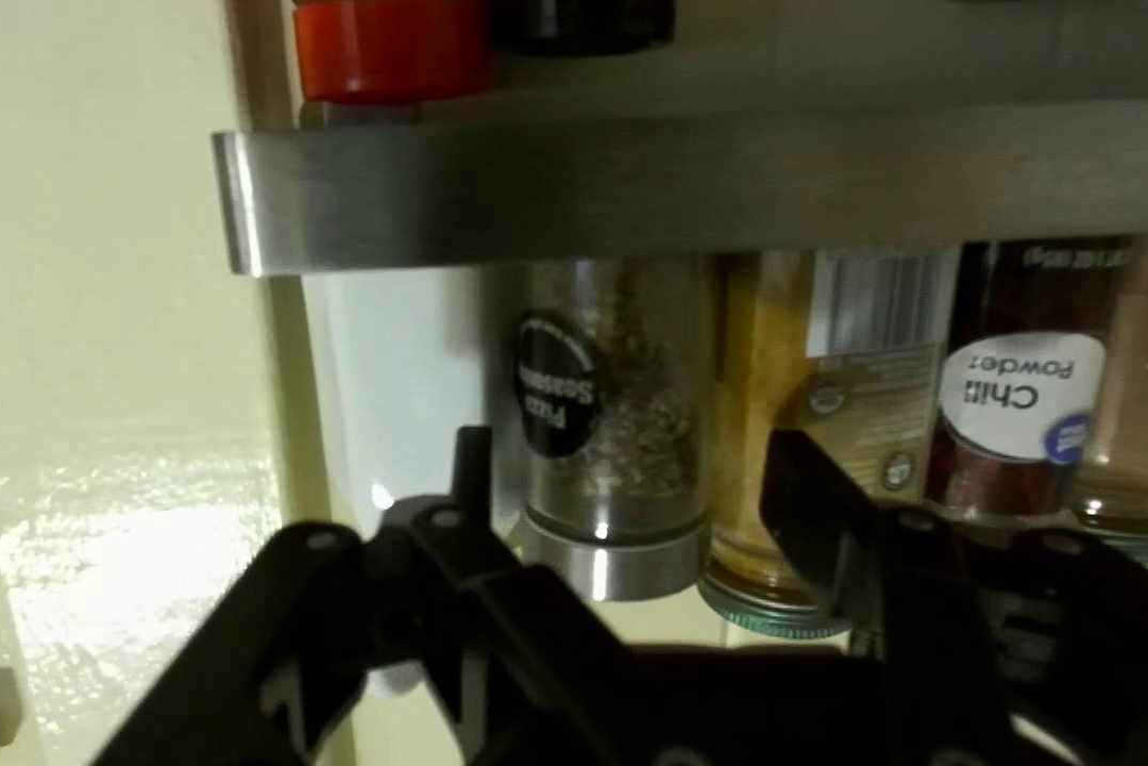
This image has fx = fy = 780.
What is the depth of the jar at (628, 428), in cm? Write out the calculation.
True size ≈ 4.0 cm
Opposite edges: (522, 424), (704, 431)
Apparent size = √((704 - 522)² + (431 - 424)²) = 182 px
Depth = focal length × true size / apparent size = 780 × 4.0 / 182 = 17.1 cm
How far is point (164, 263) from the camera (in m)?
0.197
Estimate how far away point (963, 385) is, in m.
0.182
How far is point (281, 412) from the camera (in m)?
0.212
